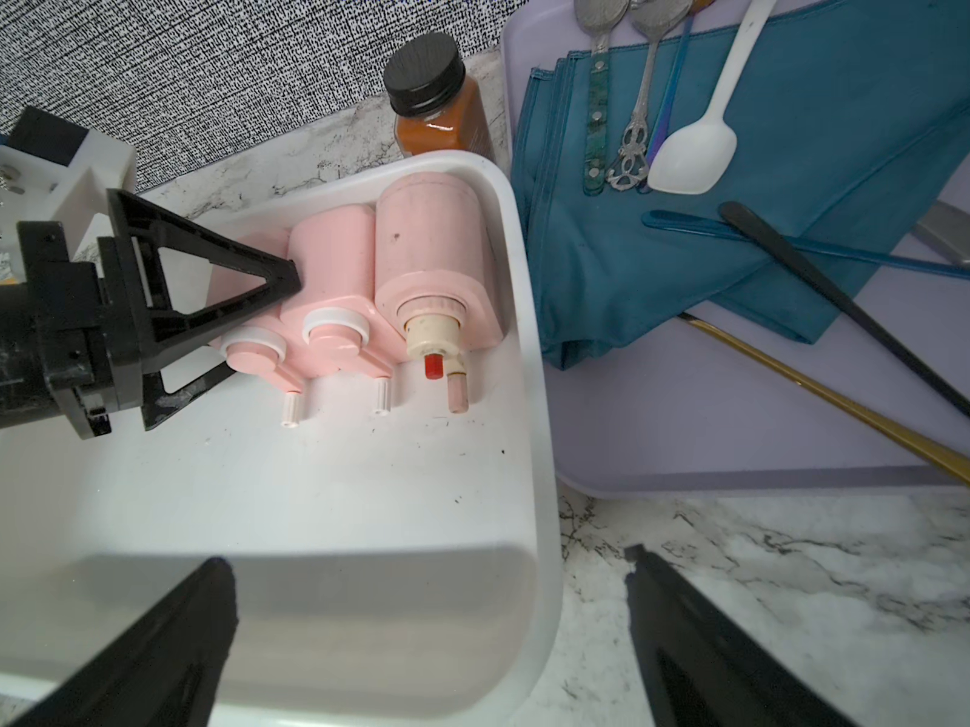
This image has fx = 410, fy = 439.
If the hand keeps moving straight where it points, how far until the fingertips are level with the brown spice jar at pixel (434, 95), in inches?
7.2 in
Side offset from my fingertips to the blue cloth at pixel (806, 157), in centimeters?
right by 20.3 cm
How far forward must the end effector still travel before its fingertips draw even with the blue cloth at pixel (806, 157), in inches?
7.1 in
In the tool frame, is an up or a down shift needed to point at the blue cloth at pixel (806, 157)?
up
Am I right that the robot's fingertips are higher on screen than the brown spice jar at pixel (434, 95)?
no
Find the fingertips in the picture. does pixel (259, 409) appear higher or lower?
higher
